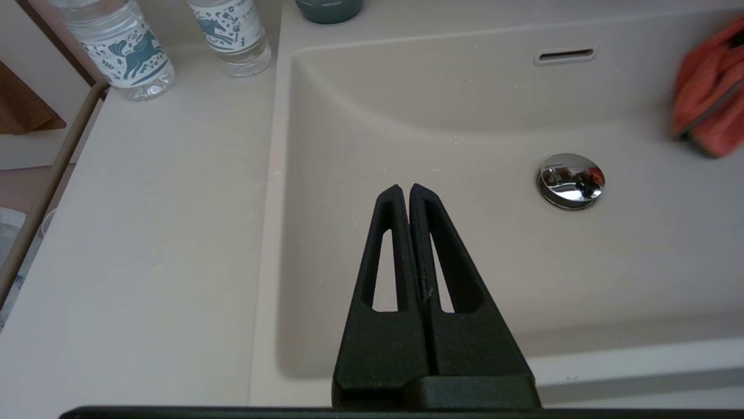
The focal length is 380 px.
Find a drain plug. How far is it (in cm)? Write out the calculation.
Location: (571, 181)
Endpoints: (538, 172), (603, 190)
Apparent size = sqrt((603 - 538)^2 + (190 - 172)^2) = 67 px
Real size ≈ 5.6 cm
Distance from the camera = focal length * real size / apparent size = 380 * 5.6 / 67 = 31.8 cm
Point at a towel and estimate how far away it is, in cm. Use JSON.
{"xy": [706, 110], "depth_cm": 32.0}
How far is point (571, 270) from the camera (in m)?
0.303
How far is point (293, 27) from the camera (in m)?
0.374
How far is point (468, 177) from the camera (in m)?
0.364
